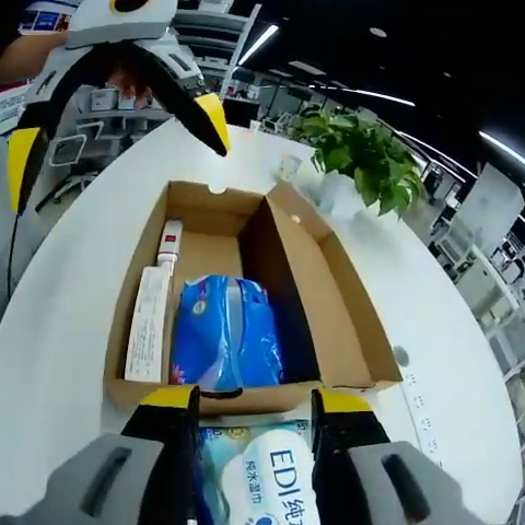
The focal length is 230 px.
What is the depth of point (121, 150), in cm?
181.2
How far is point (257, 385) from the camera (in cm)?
17.8
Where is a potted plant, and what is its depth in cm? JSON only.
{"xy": [360, 150], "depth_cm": 45.8}
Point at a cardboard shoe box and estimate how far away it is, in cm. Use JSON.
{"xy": [270, 240], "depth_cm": 29.2}
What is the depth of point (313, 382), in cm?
15.4
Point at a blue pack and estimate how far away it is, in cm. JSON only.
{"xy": [224, 336], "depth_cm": 19.1}
